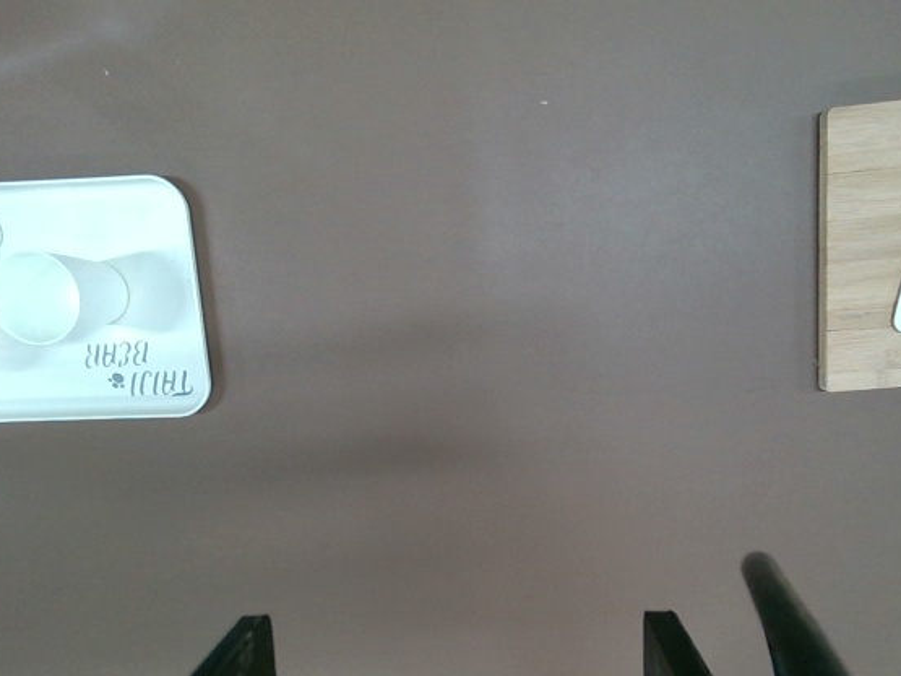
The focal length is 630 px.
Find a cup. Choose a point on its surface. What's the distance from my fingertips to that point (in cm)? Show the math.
Where the fingertips would meet: pixel (457, 621), depth: about 16.4 cm
Cup: pixel (46, 296), depth: about 52.1 cm
Ahead = object depth - fingertip depth = 52.1 - 16.4 = 35.7 cm
Right of the fingertips: about -36.8 cm
Down from the fingertips: about -14.0 cm
Straight-line distance = sqrt(ahead^2 + right^2 + down^2) = sqrt(35.7^2 + (-36.8)^2 + (-14.0)^2) = 53.1 cm
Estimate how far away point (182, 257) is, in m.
0.570
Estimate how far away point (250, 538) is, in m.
0.626
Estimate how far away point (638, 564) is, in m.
0.611
